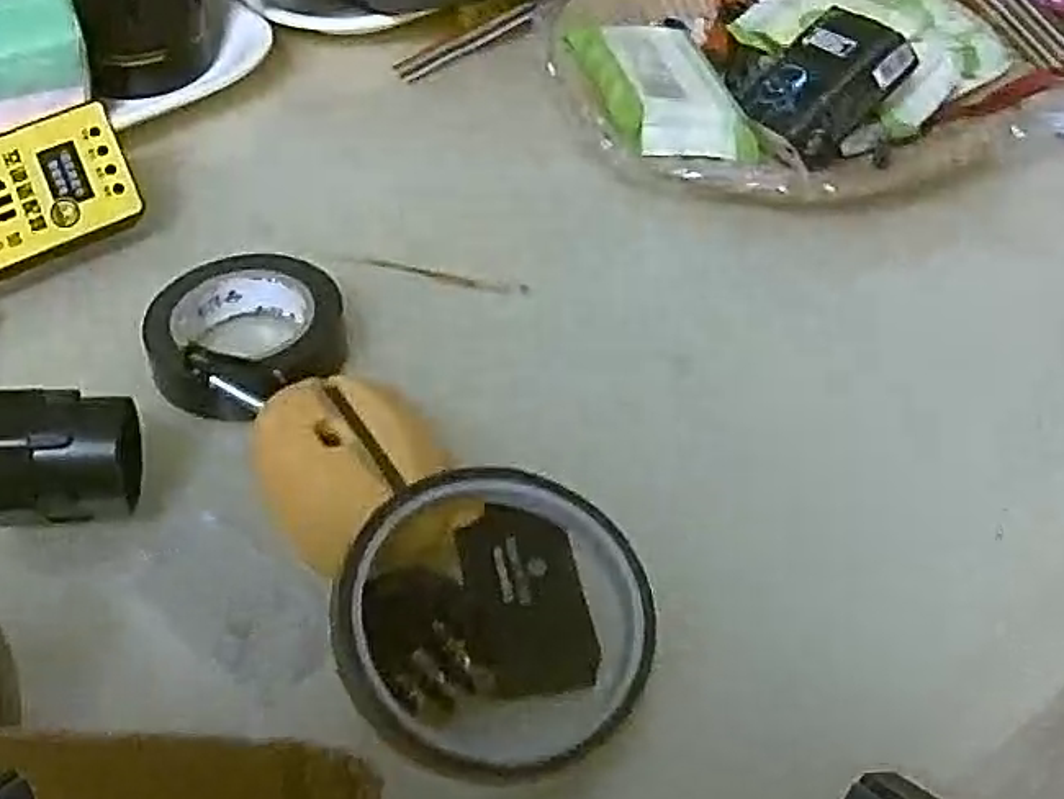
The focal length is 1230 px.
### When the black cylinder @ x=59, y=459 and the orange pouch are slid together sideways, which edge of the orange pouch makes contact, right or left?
left

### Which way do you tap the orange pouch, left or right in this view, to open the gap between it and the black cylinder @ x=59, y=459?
right

